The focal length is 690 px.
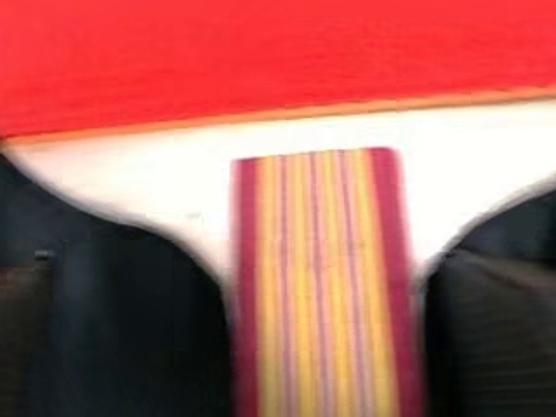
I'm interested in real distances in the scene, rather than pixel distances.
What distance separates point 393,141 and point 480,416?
4.3 cm

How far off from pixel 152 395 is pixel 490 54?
77 mm

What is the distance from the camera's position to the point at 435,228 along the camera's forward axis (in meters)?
0.106

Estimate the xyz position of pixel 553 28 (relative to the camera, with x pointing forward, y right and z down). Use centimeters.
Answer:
(11.9, 4.4, -2.9)

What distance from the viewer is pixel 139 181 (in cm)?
11.3

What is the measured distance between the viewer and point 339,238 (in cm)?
10.5

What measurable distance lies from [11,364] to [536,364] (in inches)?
2.41

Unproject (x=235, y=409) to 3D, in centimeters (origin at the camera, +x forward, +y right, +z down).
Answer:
(9.6, -0.6, 2.8)

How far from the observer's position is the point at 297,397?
0.094 m

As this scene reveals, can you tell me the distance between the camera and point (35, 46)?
0.415 feet

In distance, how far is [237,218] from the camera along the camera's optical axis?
0.108 metres

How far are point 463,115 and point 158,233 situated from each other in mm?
52

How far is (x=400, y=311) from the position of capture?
0.100 metres

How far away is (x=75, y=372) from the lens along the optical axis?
0.344ft

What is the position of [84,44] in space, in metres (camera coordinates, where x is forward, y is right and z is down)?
(0.126, -0.036, -0.031)

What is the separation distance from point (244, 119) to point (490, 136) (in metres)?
0.039

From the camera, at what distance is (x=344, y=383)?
95 mm
